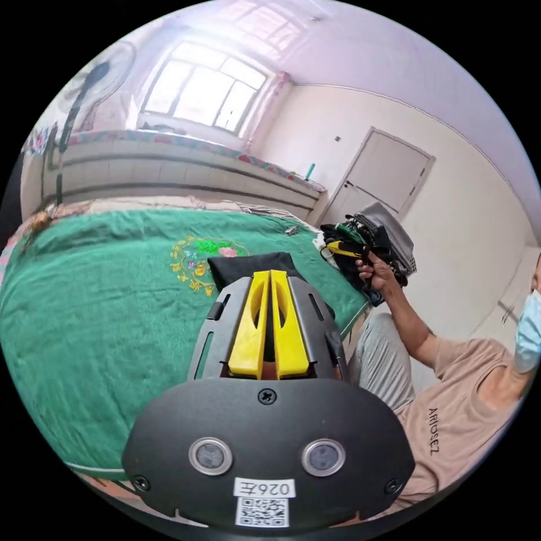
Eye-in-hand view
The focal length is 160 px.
For my depth test, please say which of the spot at pixel (236, 144) and the spot at pixel (262, 173) is the farther object.
A: the spot at pixel (262, 173)
B: the spot at pixel (236, 144)
Answer: B
Quick one: depth of the spot at pixel (408, 211)?
A: 1.19 m
B: 1.67 m
Answer: B
Distance from the spot at pixel (236, 144) to the spot at pixel (408, 211)?
A: 6.81 m
B: 3.48 m
C: 13.35 m
Answer: B
From the camera's point of view, is the spot at pixel (204, 273) or the spot at pixel (280, 136) farther away?
A: the spot at pixel (280, 136)
B: the spot at pixel (204, 273)
Answer: A
